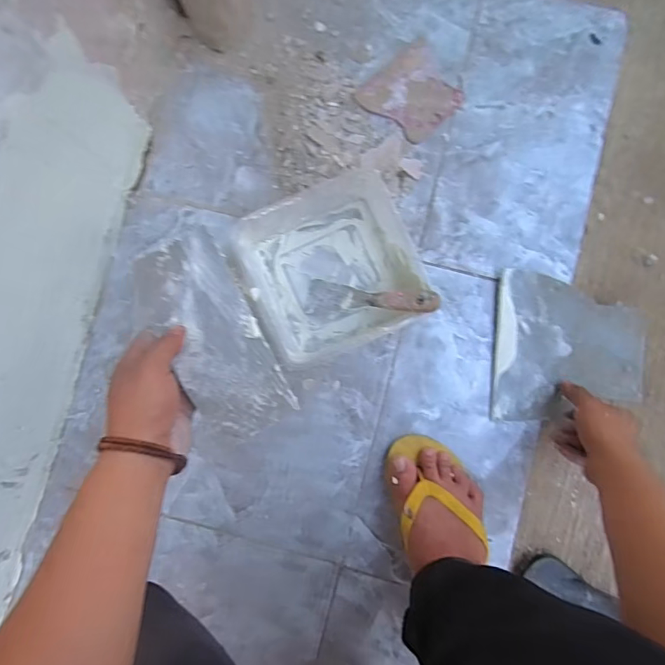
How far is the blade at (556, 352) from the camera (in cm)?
59.8
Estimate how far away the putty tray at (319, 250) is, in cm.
58.9
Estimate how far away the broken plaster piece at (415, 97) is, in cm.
63.7
